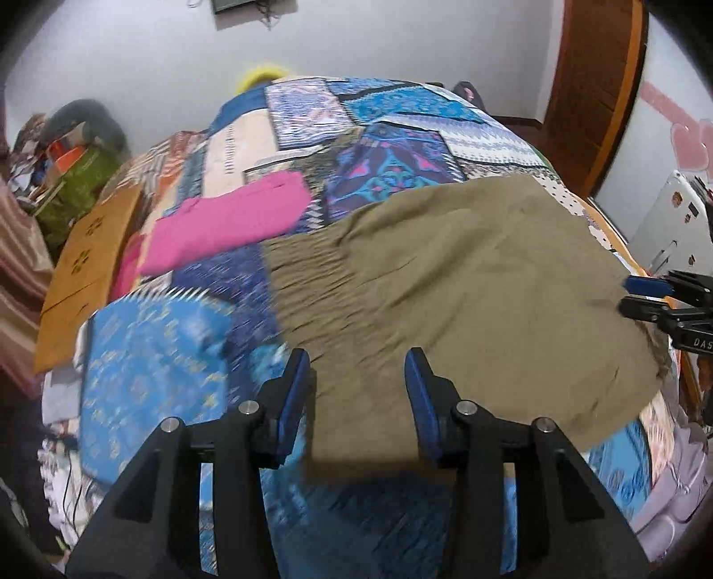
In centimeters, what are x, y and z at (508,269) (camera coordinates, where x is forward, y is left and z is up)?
(16.7, -10.3, 1.2)

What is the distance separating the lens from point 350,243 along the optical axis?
198 mm

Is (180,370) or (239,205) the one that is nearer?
(180,370)

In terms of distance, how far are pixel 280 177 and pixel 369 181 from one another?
0.519ft

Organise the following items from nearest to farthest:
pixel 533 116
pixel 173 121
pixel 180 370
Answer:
1. pixel 180 370
2. pixel 173 121
3. pixel 533 116

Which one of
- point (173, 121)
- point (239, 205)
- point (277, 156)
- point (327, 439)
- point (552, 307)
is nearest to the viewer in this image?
point (327, 439)

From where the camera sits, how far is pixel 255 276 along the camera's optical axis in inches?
10.13

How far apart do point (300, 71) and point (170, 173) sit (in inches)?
37.75

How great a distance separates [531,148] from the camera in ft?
1.395

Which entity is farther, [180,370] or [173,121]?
[173,121]

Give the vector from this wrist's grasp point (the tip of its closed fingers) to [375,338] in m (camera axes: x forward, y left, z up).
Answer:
(0.003, -0.009, 0.009)

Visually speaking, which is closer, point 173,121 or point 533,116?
point 173,121

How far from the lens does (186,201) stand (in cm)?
37.9

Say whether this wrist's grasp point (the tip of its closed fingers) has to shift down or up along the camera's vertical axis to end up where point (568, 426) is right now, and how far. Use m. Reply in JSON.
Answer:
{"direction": "down", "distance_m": 0.036}

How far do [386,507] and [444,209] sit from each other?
0.820ft

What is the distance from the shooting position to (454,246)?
172 mm

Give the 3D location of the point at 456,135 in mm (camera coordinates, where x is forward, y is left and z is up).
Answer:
(402, -172, 265)

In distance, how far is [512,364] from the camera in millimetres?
121

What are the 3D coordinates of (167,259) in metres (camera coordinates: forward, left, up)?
(0.289, 0.245, 0.035)

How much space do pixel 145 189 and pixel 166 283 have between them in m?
0.678

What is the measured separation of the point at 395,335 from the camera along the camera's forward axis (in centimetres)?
13.6

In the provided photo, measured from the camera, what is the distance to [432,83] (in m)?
0.817

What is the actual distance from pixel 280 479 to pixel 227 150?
0.588 m

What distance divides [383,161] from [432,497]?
360mm

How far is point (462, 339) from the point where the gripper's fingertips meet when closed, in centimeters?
5.6

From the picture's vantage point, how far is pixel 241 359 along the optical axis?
20.9cm

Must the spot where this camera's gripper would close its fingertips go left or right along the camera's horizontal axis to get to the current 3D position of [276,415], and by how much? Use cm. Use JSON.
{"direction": "left", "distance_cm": 2.3}
